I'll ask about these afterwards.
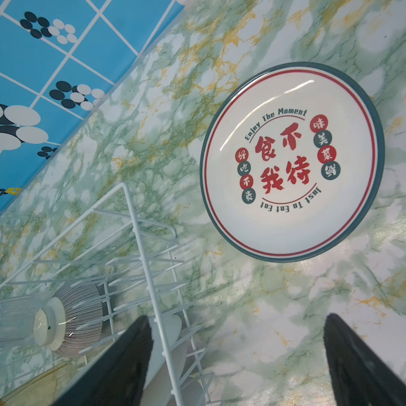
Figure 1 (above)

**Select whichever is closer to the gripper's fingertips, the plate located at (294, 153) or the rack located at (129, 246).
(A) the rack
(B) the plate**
(B)

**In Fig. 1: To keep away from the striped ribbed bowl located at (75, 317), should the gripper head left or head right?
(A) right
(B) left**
(A)

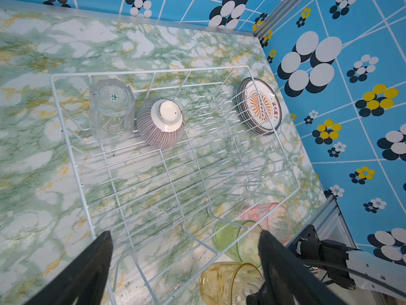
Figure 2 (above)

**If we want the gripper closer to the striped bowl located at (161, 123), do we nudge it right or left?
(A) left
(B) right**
(A)

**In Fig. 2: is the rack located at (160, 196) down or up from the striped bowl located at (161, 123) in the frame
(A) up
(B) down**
(B)

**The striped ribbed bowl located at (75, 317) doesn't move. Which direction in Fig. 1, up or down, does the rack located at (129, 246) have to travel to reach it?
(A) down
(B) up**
(A)

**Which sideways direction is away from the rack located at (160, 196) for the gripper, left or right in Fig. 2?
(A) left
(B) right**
(B)

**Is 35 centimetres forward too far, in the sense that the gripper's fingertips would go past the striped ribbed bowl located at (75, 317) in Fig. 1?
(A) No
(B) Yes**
(B)

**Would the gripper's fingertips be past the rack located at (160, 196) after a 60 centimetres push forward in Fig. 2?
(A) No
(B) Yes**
(B)

